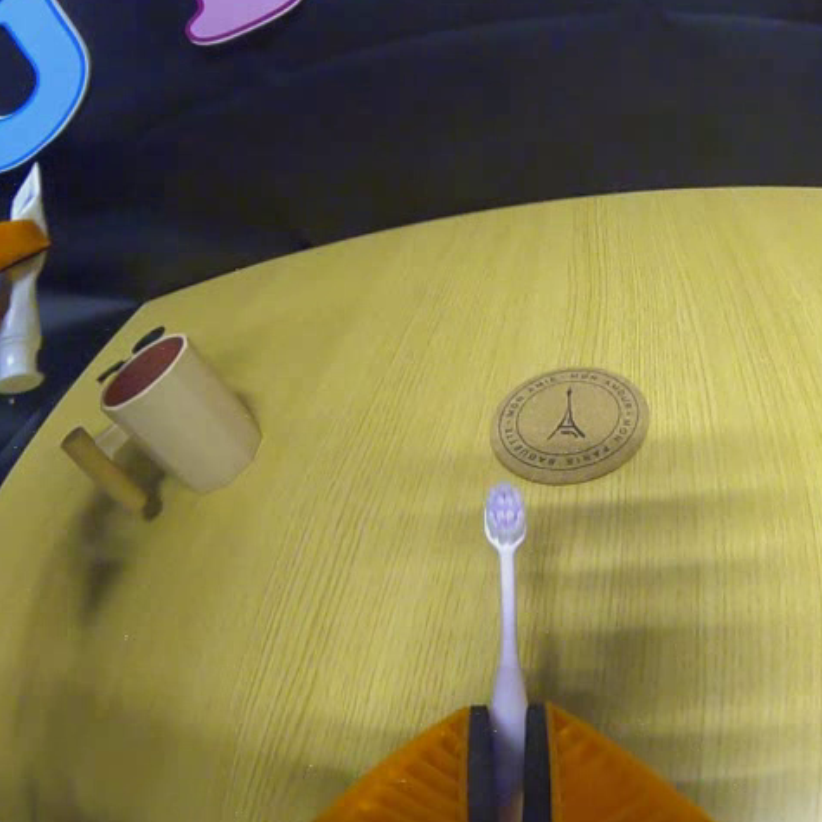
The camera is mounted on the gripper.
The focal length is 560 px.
For my lab report, what is the width of the round cork coaster?
[A] 5.4 inches
[B] 3.6 inches
Answer:
B
i need the depth for the round cork coaster
[A] 34.0 inches
[B] 20.8 inches
[C] 7.8 inches
[D] 12.8 inches
Answer:
D
What is the Euclidean distance between the cup seen at (172,405) and the round cork coaster seen at (571,419)?
[A] 101.1 inches
[B] 10.0 inches
[C] 46.8 inches
[D] 21.7 inches
Answer:
B
